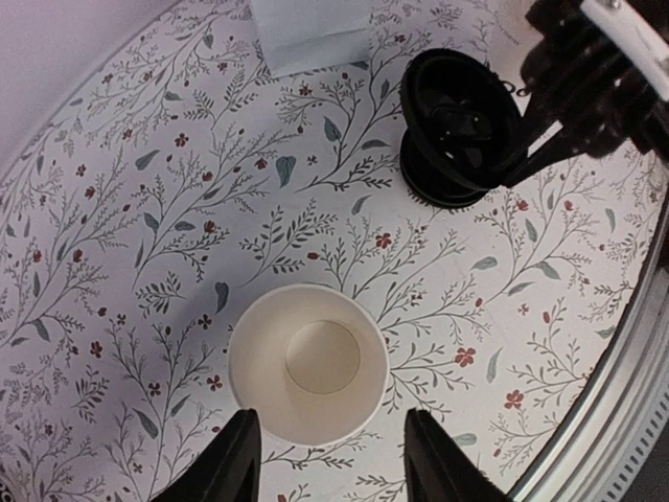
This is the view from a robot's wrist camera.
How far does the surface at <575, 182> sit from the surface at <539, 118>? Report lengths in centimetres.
Just about 23.5 centimetres.
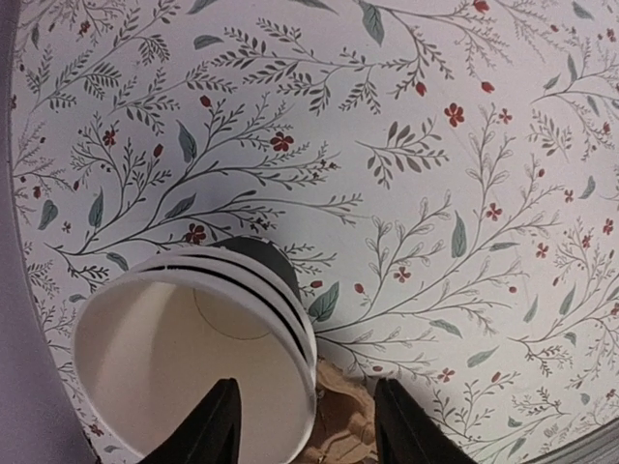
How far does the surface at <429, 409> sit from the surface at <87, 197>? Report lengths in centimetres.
Just about 34.4 centimetres.
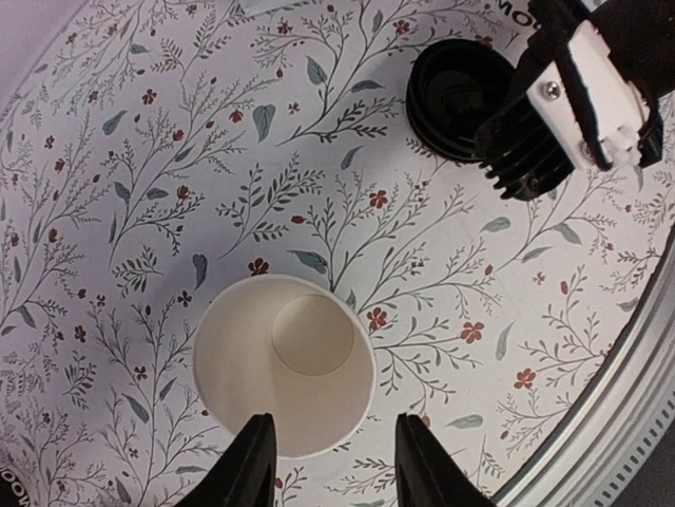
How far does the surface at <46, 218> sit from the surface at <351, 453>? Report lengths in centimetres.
Just about 37.2 centimetres.
